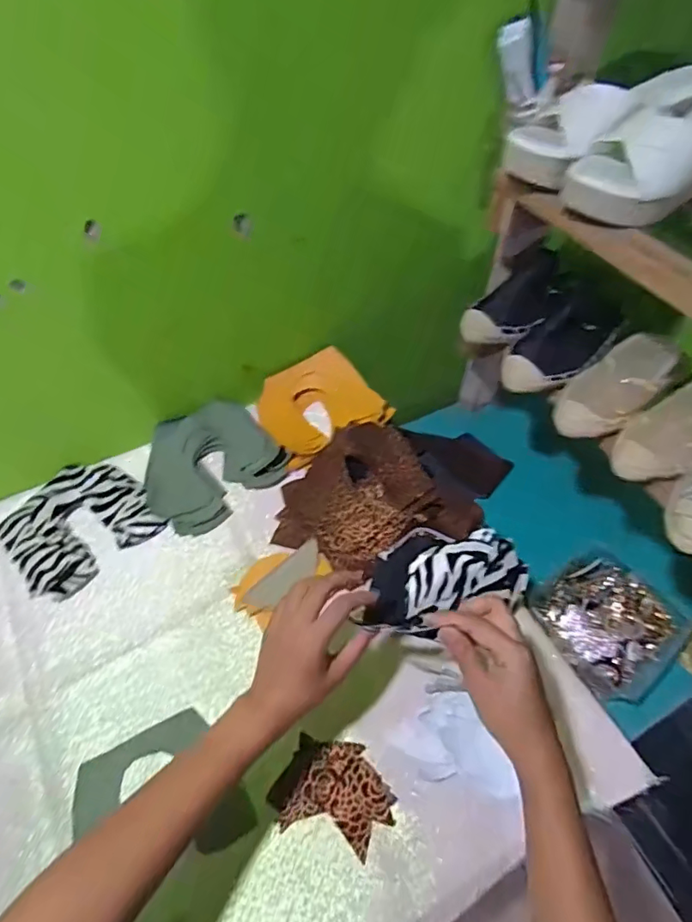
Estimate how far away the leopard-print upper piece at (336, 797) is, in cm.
49.3
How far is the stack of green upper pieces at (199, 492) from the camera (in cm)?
70.4
